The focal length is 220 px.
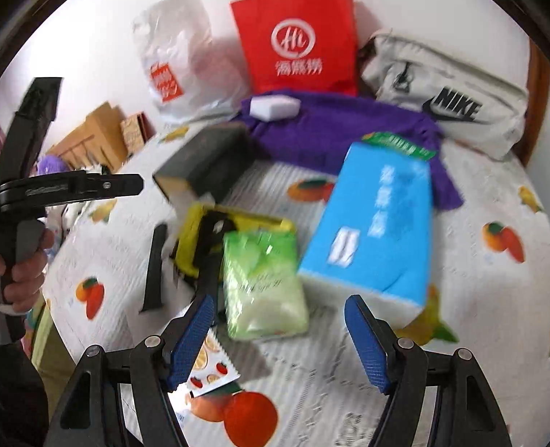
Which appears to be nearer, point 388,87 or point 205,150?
point 205,150

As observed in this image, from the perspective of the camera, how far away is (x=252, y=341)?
0.531 ft

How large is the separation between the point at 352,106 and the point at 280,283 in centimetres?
37.4

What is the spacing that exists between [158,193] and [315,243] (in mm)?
283

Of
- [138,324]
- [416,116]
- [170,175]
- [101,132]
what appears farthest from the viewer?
[101,132]

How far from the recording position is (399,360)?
0.195 ft

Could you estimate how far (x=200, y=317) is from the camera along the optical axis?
0.298 feet

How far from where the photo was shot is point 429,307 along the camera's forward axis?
0.488ft

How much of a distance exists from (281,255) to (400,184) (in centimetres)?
11.4

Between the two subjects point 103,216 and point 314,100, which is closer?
point 103,216

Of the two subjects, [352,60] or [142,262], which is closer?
[142,262]

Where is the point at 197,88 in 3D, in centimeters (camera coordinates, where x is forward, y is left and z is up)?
(39.2, 16.5, 29.1)

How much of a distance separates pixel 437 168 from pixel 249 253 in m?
0.229

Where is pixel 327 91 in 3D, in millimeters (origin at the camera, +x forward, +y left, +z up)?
(392, -106, 273)

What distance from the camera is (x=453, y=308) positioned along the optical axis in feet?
0.461

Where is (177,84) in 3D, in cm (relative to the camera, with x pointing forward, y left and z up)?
(38.0, 20.8, 30.1)

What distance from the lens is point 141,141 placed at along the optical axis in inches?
29.75

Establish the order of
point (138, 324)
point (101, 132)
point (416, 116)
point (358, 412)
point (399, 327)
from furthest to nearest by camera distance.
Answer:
point (101, 132) → point (416, 116) → point (138, 324) → point (399, 327) → point (358, 412)

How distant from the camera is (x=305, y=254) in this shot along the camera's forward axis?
0.145 meters

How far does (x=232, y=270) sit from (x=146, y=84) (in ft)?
2.759

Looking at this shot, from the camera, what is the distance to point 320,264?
0.451 feet

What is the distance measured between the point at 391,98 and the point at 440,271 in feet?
1.059

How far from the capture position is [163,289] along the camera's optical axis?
191 mm
